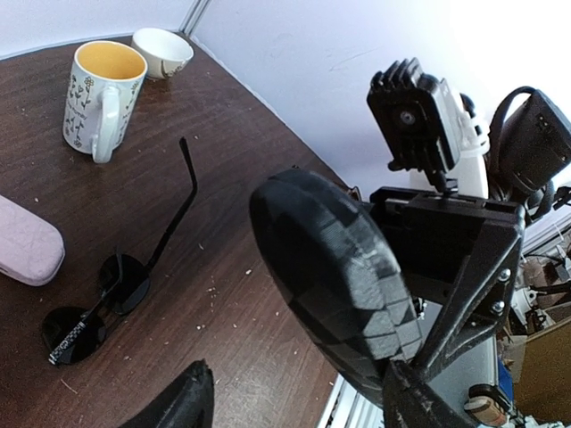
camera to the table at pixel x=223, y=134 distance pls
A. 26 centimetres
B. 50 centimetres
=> B
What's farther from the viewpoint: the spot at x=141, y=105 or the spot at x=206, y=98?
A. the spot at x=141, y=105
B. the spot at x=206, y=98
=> B
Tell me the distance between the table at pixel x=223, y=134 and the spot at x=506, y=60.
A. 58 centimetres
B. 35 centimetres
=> A
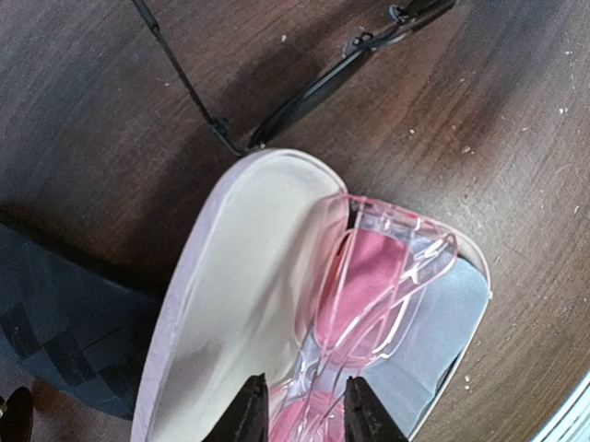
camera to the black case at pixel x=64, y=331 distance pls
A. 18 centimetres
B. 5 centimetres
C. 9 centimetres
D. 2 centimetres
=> C
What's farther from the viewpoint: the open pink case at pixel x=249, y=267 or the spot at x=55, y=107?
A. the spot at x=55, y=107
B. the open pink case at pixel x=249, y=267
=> A
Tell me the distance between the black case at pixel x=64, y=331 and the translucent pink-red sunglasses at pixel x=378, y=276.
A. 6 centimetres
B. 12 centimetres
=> B
